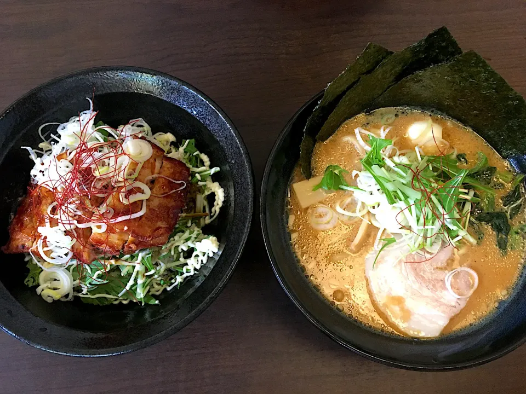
depth from camera for the toasted seaweed strip near 390,76
Report lengths in mm.
around 375 millimetres
Tell me how far into the scene the pork belly slice near 155,209 sits, measured from the camera. Report lengths in mm.
around 345 millimetres
Point 29,81 is it farther from camera than the seared meat piece near 119,231?
yes
